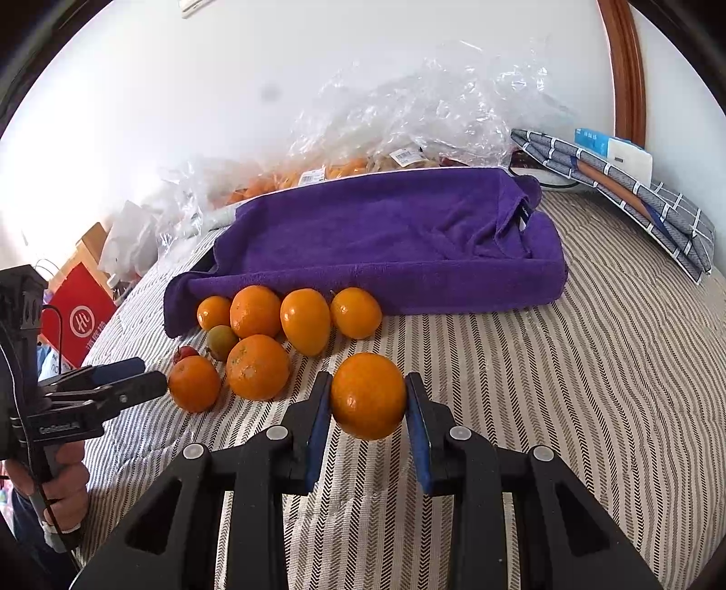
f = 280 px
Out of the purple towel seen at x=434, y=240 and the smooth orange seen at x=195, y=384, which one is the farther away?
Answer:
purple towel
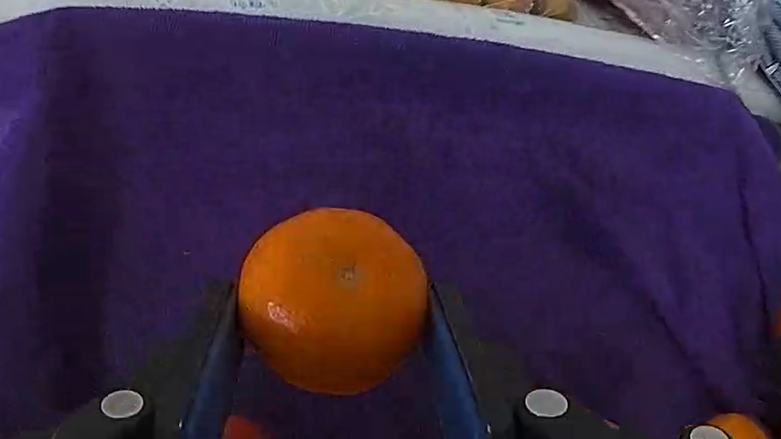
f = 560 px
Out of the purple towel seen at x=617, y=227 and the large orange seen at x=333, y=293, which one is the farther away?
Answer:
purple towel
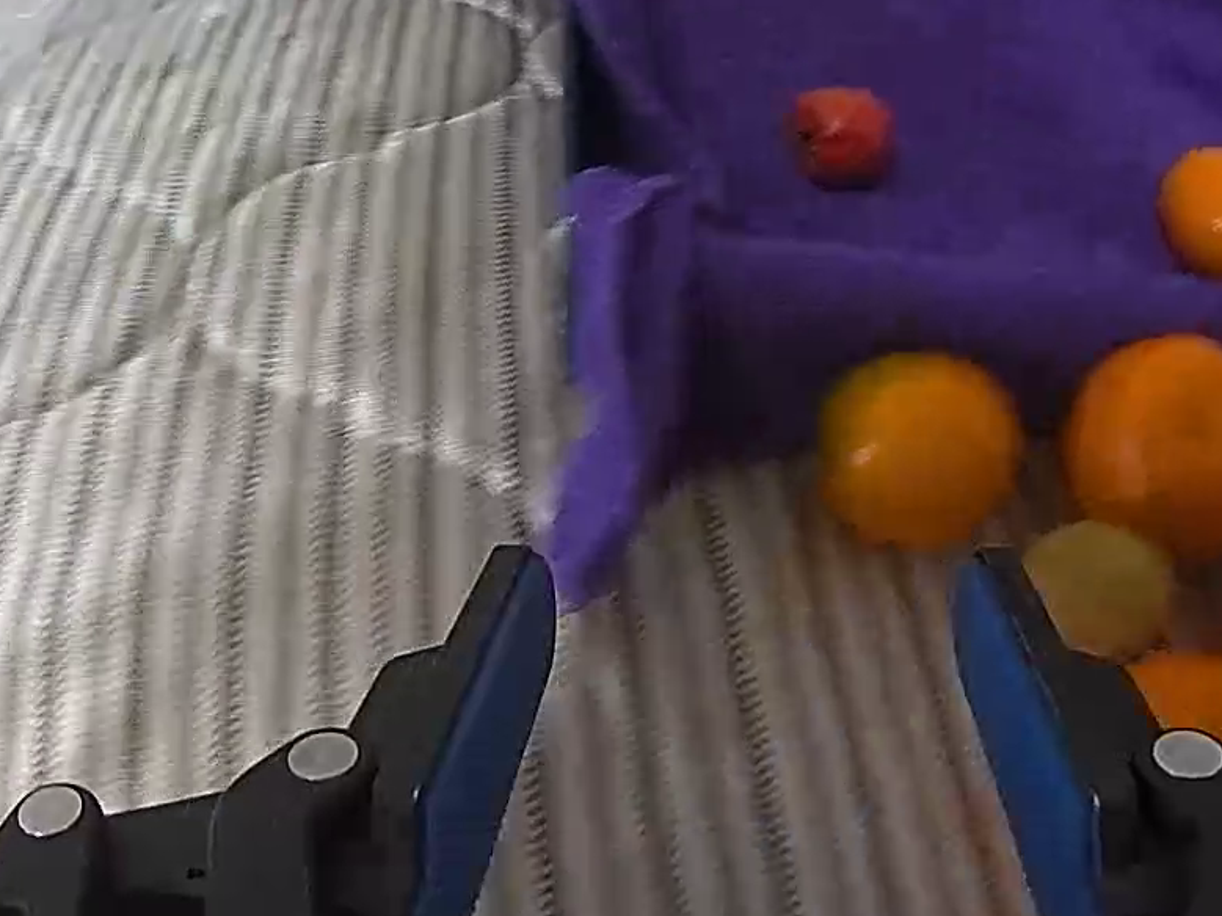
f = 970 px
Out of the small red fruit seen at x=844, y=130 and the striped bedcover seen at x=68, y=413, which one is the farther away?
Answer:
small red fruit
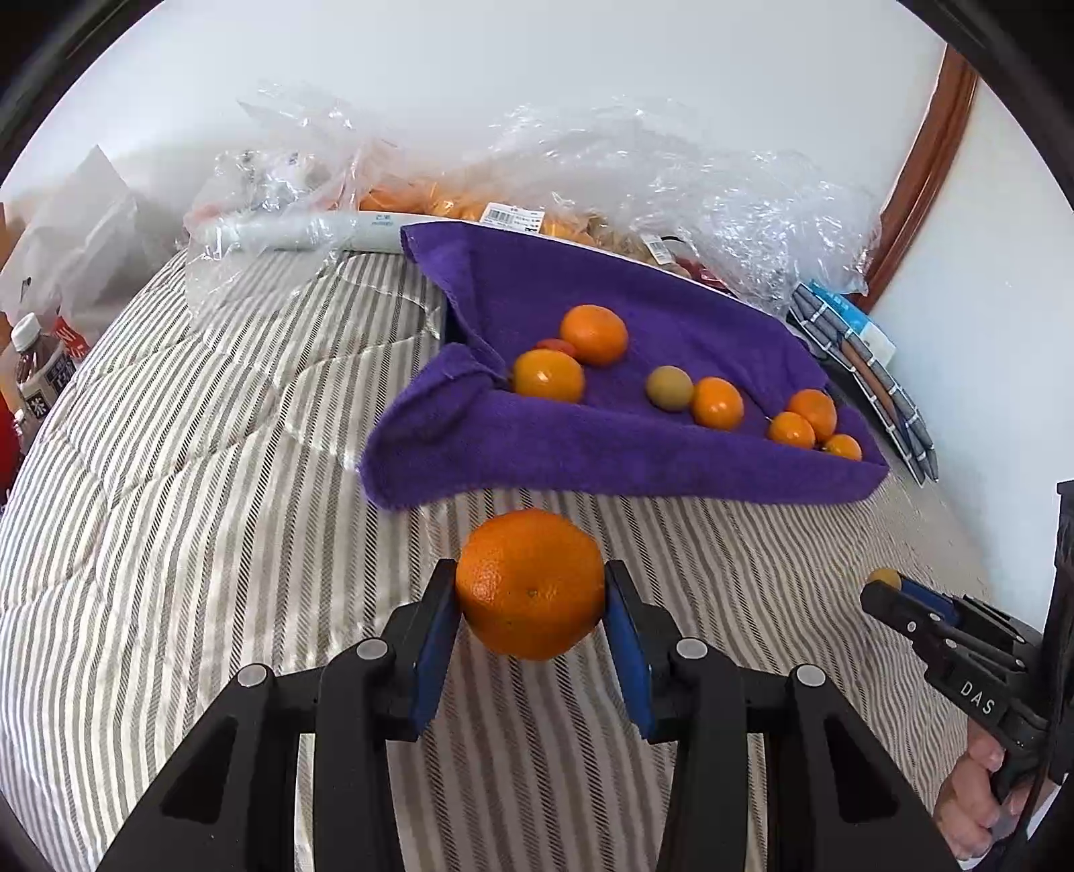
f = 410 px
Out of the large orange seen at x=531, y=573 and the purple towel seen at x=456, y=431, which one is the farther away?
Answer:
purple towel
